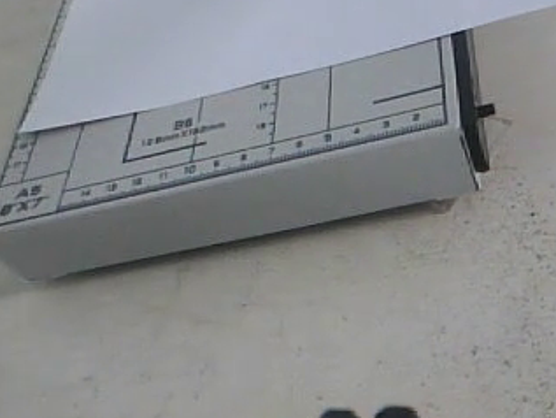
Prompt: What's the distance to the spot at (535,50) from the camera position (cm)?
Response: 32.5 centimetres

Prompt: I want to know how far the spot at (172,139) is from the spot at (16,369). Report lengths in cm.
Response: 10.2 centimetres

Prompt: Which is nearer in depth, the spot at (423,290) or the spot at (16,369)?
Response: the spot at (423,290)

Prompt: Give the depth of the spot at (172,139) relative to the camera. Report lengths in cm.
Response: 31.4 centimetres

